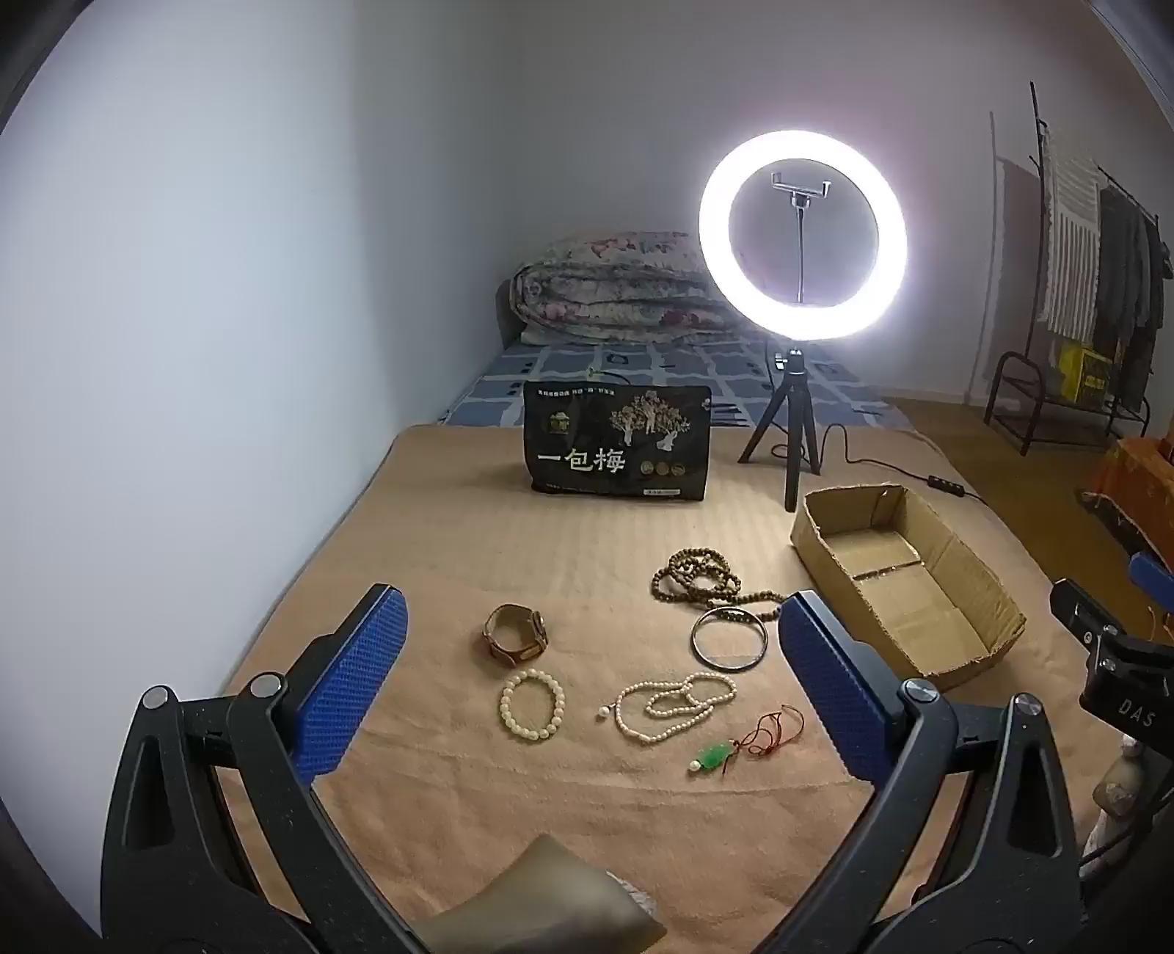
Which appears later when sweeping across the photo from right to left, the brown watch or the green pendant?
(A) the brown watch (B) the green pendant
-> A
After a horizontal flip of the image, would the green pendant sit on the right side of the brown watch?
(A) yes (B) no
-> B
